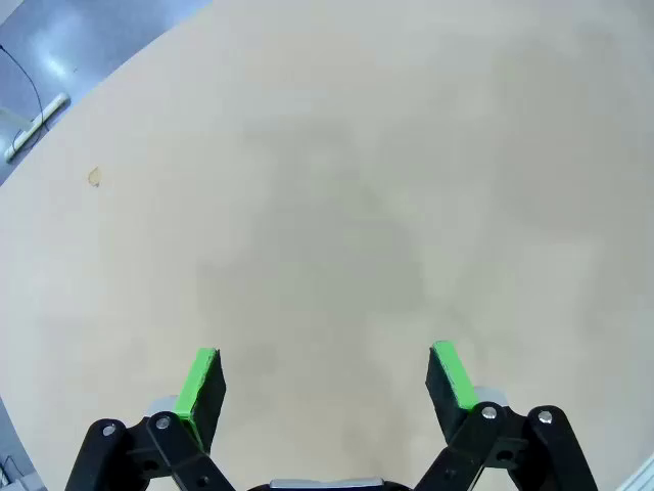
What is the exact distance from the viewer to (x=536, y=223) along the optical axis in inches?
9.56

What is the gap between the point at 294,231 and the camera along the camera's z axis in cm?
26.2

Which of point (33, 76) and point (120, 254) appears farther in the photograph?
point (33, 76)

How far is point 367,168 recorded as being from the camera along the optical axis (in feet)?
0.86

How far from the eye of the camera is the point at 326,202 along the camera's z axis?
10.30 inches

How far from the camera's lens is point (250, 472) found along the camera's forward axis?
0.800 ft

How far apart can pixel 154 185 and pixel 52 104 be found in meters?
1.73

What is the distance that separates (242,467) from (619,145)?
410 millimetres

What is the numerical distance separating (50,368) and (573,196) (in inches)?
19.03

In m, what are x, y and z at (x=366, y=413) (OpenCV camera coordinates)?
(0.028, 0.112, 0.241)

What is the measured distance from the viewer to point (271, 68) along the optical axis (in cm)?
28.1

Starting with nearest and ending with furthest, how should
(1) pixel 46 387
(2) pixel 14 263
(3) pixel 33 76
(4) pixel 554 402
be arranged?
(4) pixel 554 402, (1) pixel 46 387, (2) pixel 14 263, (3) pixel 33 76

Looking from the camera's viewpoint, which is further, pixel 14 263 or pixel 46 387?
pixel 14 263

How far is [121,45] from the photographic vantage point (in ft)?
4.57

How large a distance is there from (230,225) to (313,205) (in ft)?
0.21

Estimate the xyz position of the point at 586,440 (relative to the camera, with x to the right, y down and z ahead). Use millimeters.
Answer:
(208, 150, 216)

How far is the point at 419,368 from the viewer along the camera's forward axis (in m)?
0.24

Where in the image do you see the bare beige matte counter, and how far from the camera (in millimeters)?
(337, 184), 262 millimeters
